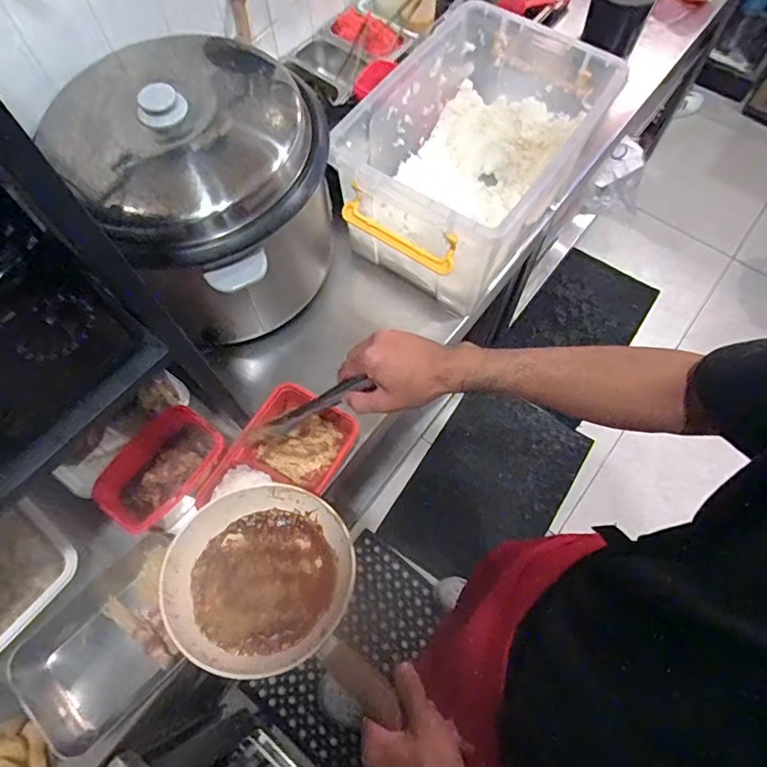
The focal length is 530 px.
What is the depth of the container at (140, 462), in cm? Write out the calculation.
Opposite edges: (207, 420), (109, 518)
Real size ≈ 18.9 cm
Size in the image = √((207 − 109)² + (518 − 420)²) = 139 px
Distance from the camera = focal length × real size / size in the image = 530 × 18.9 / 139 = 72.1 cm
